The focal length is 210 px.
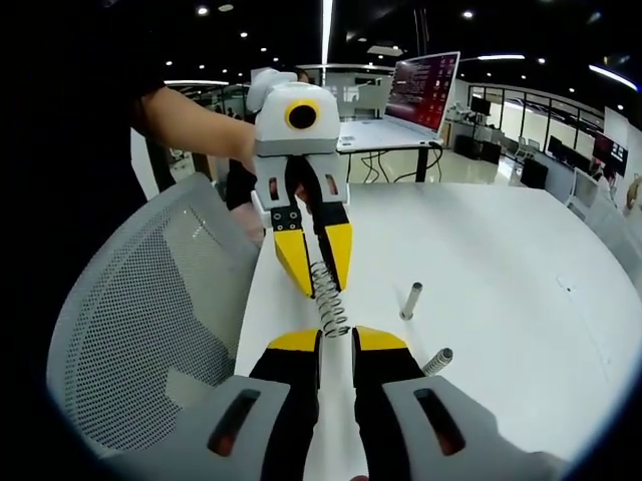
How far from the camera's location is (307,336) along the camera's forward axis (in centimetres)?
9.5

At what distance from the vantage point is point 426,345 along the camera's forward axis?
205mm

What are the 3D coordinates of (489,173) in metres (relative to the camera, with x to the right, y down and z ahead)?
(3.098, -1.228, 3.164)

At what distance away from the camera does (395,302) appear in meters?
0.262

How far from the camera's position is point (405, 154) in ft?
12.171

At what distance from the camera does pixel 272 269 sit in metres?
0.324

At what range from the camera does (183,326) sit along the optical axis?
18.3cm

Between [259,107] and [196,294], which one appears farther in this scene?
[196,294]

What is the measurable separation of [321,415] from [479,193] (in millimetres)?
688

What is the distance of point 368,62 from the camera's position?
4.165 meters

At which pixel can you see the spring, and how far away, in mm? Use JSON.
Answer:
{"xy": [329, 300], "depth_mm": 135}

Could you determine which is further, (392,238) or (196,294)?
(392,238)

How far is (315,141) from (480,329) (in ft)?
0.967

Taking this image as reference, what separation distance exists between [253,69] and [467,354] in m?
6.326

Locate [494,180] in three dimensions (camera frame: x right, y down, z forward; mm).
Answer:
(2924, -998, 2868)

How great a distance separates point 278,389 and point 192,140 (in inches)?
12.80

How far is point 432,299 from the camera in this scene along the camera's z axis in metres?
0.259

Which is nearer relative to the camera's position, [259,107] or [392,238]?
[259,107]
